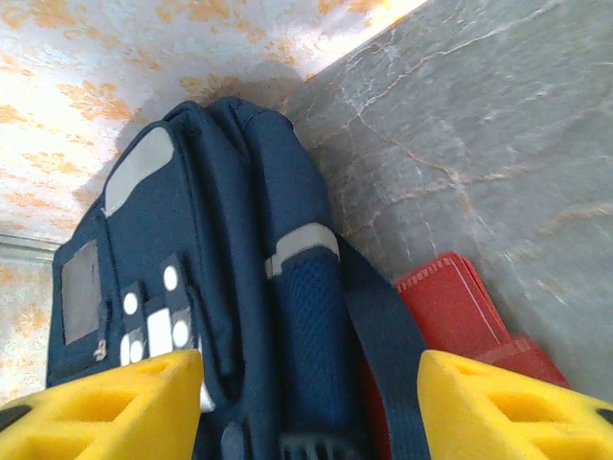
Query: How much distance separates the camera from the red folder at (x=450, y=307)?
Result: 15.2 centimetres
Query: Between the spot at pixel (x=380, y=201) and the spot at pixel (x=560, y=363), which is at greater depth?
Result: the spot at pixel (x=380, y=201)
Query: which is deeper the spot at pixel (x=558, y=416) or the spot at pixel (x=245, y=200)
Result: the spot at pixel (x=245, y=200)
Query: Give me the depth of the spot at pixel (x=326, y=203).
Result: 18.1 centimetres
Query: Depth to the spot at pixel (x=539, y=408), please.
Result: 6.9 centimetres
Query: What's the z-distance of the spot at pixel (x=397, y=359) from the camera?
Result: 13.9 centimetres
